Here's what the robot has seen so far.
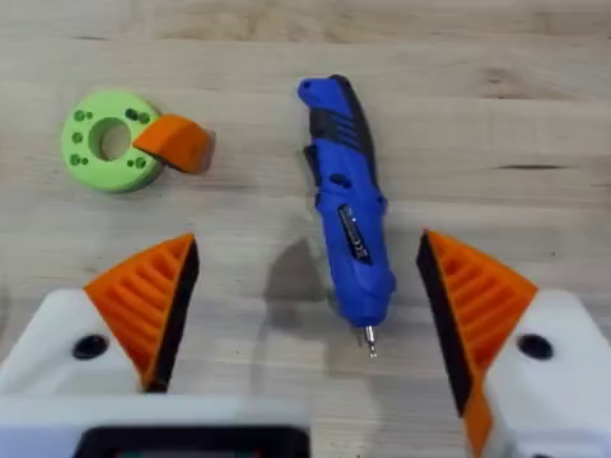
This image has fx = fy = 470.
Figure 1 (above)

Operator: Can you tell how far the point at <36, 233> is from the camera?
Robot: 0.41 m.
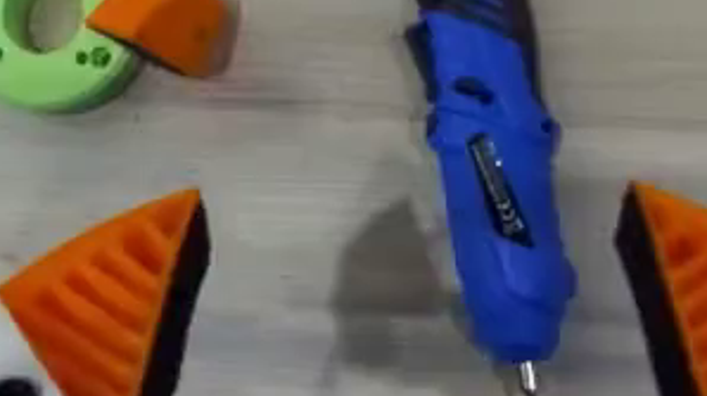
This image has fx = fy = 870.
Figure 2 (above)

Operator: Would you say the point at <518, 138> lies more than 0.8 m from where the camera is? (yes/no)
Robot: No.
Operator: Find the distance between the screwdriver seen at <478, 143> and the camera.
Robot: 0.35 m.
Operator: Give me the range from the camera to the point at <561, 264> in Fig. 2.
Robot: 0.35 m.
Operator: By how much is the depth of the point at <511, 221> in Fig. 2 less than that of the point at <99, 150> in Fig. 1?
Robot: 0.06 m.
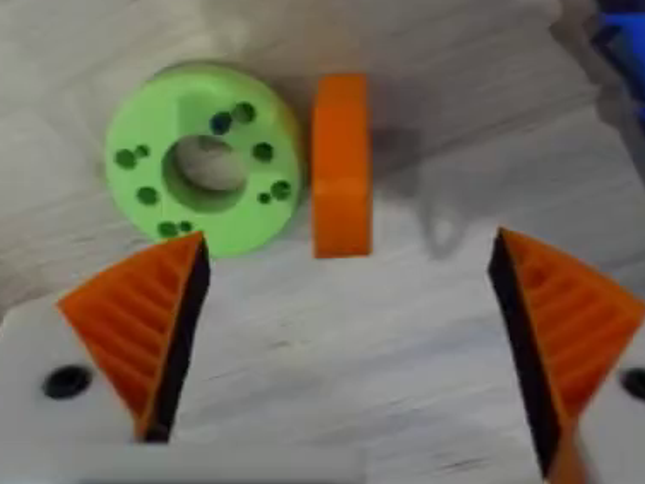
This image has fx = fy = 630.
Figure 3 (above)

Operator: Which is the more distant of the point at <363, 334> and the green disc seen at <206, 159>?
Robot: The point at <363, 334>.
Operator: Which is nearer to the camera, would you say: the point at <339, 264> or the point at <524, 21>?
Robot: The point at <524, 21>.
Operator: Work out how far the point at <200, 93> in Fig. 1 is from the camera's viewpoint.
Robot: 0.41 m.
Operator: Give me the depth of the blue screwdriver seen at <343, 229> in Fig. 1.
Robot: 0.36 m.
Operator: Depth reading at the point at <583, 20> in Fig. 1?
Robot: 0.40 m.
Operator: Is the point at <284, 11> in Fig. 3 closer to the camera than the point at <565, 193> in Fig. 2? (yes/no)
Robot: Yes.
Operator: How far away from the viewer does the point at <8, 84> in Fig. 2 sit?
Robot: 0.40 m.
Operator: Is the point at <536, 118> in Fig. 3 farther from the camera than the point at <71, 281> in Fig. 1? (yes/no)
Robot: No.
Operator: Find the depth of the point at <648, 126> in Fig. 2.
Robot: 0.39 m.
